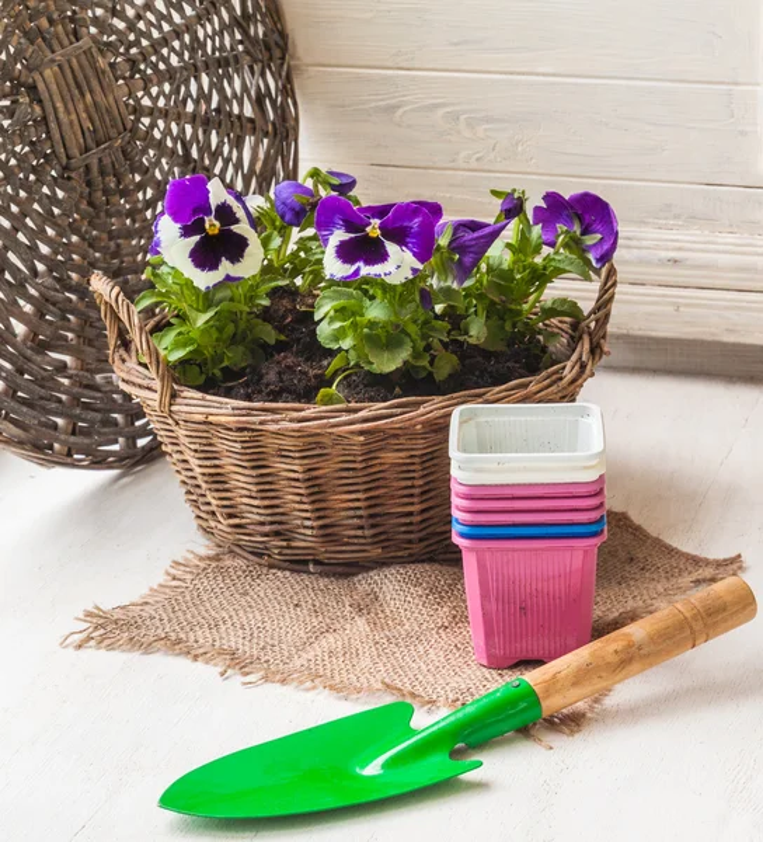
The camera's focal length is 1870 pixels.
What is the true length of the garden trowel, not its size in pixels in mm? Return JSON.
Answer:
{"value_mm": 285}
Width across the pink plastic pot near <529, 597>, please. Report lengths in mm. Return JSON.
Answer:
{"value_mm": 77}
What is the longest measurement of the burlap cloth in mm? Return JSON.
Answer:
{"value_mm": 351}
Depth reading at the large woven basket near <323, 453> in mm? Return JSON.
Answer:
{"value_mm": 955}
